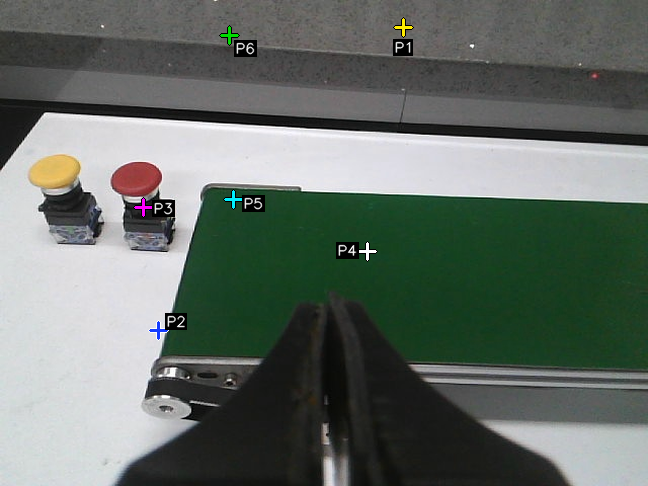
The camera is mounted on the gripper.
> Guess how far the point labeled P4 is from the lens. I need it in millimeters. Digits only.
362
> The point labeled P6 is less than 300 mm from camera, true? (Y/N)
N.
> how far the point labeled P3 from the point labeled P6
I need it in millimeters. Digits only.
223
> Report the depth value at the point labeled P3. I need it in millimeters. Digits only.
406
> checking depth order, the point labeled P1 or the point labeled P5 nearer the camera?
point labeled P5
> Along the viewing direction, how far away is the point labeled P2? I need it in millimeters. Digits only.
386
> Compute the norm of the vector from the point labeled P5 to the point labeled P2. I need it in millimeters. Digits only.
116
